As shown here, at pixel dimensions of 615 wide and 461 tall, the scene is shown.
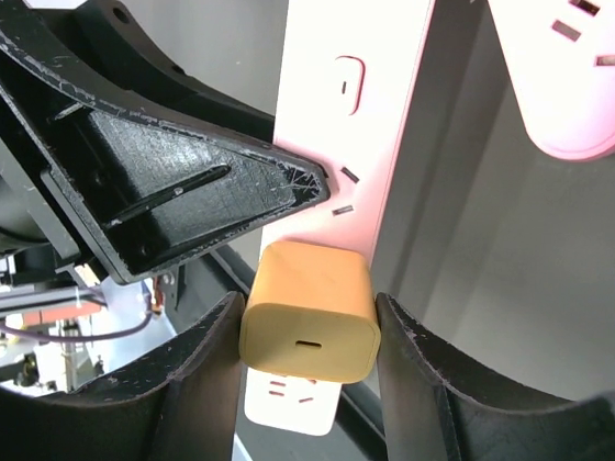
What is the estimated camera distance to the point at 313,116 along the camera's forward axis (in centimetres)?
14.5

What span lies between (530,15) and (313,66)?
6.3cm

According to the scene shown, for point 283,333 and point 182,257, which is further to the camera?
point 182,257

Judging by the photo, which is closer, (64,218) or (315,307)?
(315,307)

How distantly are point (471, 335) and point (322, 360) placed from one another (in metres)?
0.08

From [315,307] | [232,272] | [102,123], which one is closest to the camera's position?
[315,307]

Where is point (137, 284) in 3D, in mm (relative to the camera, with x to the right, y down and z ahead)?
(-239, 77, 613)

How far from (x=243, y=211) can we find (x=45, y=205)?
2.76 inches

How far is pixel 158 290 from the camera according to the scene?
51.2 centimetres

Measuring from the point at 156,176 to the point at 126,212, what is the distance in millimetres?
17

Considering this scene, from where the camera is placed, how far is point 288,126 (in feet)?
0.49

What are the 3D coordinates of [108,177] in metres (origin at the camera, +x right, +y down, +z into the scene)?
(-0.072, -0.019, 0.159)

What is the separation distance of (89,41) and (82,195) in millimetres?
77

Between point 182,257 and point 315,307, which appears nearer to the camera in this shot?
point 315,307

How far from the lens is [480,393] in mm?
68

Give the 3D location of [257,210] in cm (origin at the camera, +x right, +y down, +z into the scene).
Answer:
(-1.8, -0.7, 15.6)

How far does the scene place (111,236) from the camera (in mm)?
156

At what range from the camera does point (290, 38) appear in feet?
0.45

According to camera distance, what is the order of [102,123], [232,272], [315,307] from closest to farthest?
[315,307] → [102,123] → [232,272]

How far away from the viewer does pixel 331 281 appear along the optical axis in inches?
5.55

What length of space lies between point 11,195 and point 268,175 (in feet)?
0.34

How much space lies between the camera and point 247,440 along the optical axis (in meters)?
0.36

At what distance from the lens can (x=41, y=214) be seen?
0.519ft
